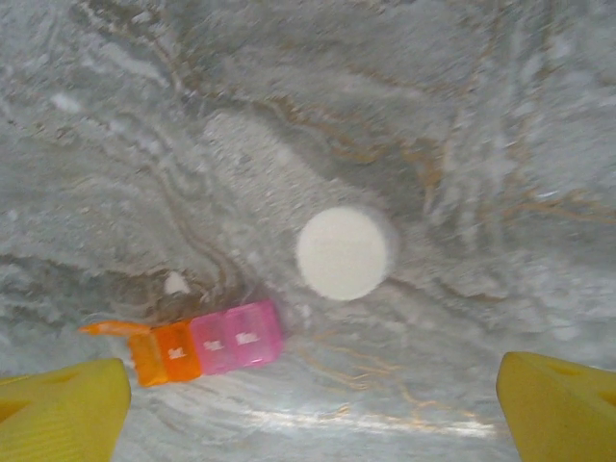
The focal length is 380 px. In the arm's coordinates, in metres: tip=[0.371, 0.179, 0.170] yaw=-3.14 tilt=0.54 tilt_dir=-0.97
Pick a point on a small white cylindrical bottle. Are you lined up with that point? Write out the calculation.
Small white cylindrical bottle: at (343, 252)
Where the gripper would land: (389, 285)
Error right in the image ~ -0.009 m
Error up in the image ~ 0.026 m
Image right, in the arm's axes = (cos(yaw), sin(yaw)) = (cos(-3.14), sin(-3.14)) = (-1.000, -0.002)
Image up, in the arm's axes = (-sin(yaw), cos(yaw)) = (0.002, -1.000)
Move = error right * image right + error up * image up = -0.009 * (-1.000, -0.002) + 0.026 * (0.002, -1.000) = (0.009, -0.026) m
Target = tip + move = (0.371, 0.179) + (0.009, -0.026) = (0.380, 0.153) m
Distance to move = sqrt(0.009**2 + (-0.026)**2) = 0.028 m
Lined up (within 0.02 m)? 0.028 >= 0.02, so no
